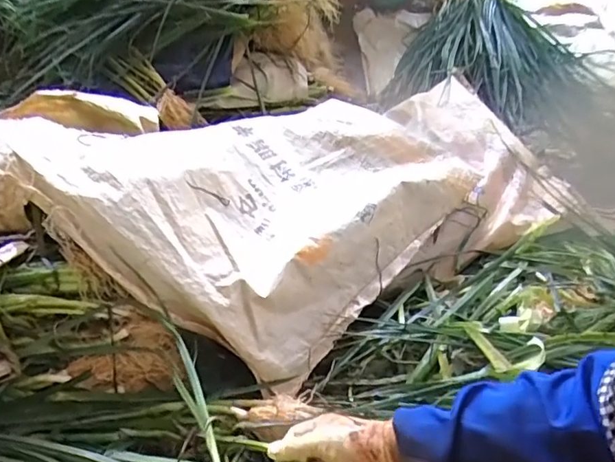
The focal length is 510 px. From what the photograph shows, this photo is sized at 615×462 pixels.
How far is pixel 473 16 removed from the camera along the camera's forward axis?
153.3 cm

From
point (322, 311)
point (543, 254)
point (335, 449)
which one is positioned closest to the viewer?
point (335, 449)

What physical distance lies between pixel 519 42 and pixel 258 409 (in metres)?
1.308

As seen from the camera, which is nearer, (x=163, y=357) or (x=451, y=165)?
(x=163, y=357)

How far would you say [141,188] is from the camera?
689mm

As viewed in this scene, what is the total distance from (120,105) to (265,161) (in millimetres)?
294

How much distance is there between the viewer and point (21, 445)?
0.625 meters

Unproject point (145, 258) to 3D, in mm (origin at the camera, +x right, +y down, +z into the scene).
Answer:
(-206, 35, 667)

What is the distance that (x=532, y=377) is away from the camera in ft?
1.563

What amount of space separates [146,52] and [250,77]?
0.863 ft

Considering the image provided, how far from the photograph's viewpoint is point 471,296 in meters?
0.896

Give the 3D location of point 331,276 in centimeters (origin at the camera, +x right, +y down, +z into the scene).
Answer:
(3.8, 7.2, 81.9)

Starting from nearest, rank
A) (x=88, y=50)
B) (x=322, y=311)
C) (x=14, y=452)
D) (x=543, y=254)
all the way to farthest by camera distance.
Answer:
1. (x=14, y=452)
2. (x=322, y=311)
3. (x=543, y=254)
4. (x=88, y=50)

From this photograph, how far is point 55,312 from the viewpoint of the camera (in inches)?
25.97

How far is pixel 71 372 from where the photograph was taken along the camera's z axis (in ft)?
2.237

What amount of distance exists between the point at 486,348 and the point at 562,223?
17.77 inches

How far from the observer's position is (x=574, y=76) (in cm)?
150.8

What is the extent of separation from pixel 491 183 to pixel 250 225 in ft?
1.772

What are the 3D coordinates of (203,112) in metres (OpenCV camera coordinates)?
(-0.262, -0.300, 1.319)

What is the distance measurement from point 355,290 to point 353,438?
0.359 m

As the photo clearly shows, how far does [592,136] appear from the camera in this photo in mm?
1316

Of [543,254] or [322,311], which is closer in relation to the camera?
[322,311]
